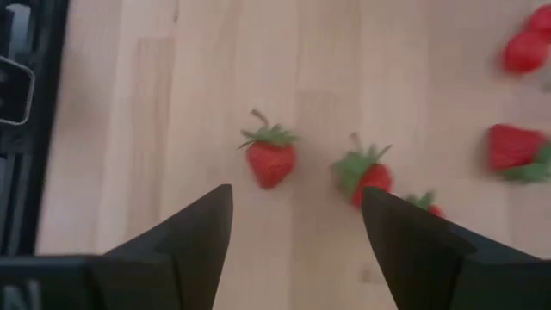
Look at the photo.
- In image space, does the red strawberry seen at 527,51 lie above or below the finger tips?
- Above
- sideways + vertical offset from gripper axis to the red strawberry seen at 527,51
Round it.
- Right by 0.15 meters, then up by 0.06 meters
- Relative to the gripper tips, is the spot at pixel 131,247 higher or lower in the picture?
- Lower
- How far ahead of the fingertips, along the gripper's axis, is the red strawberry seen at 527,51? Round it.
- 0.10 meters
